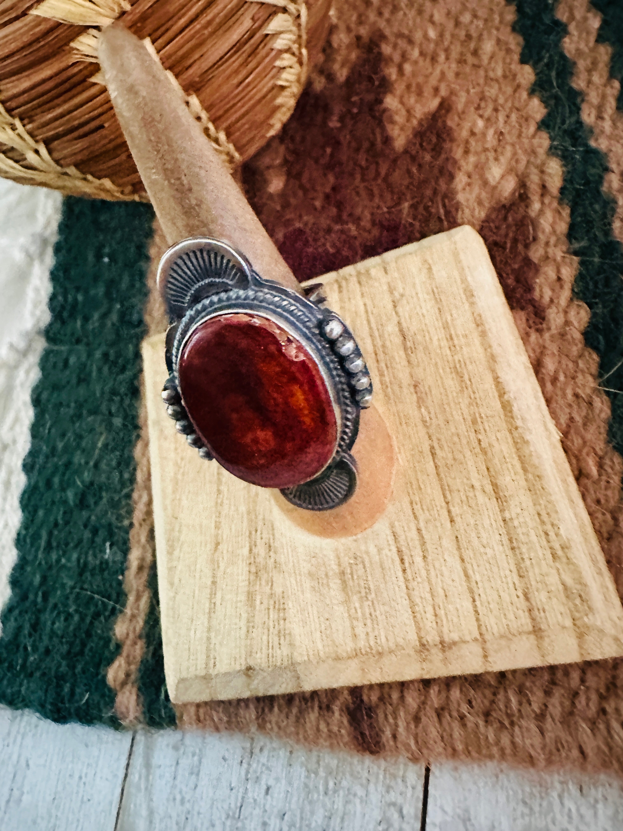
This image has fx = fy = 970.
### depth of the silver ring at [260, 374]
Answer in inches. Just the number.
4.8

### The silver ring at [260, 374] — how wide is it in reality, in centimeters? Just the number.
2.5

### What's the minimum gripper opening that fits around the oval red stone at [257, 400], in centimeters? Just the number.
1.7

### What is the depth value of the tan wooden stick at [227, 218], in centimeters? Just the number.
13.5

